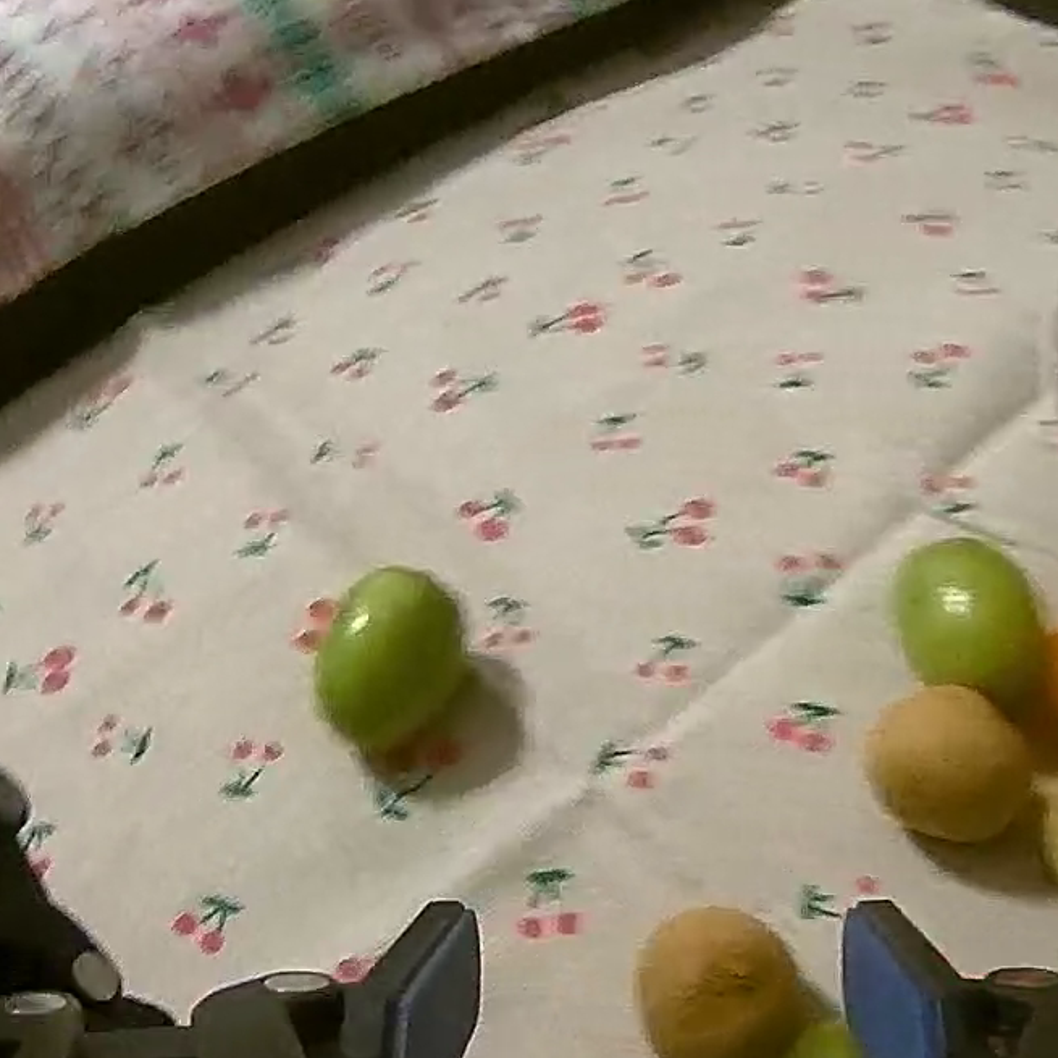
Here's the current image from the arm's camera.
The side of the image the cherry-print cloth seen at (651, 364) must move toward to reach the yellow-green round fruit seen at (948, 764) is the right.
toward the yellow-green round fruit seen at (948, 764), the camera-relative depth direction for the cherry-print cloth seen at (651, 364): closer
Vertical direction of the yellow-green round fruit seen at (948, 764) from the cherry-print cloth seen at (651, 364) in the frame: down
